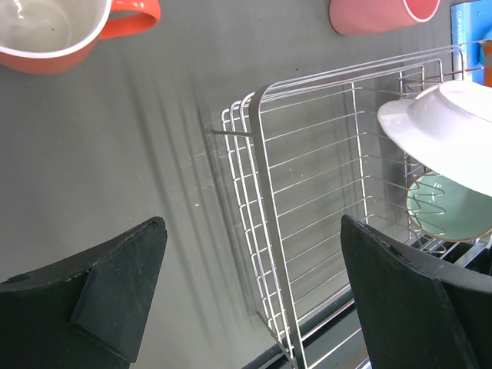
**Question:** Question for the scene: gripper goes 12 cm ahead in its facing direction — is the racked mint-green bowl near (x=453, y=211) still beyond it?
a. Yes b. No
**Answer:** a

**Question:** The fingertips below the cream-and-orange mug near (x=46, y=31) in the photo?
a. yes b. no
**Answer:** a

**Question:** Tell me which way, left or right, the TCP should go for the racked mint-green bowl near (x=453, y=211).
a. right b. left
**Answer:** a

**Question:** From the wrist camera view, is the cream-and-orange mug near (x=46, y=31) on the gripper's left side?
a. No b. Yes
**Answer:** b

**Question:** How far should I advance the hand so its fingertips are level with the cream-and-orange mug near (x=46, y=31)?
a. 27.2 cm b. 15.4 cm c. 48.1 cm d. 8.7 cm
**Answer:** b

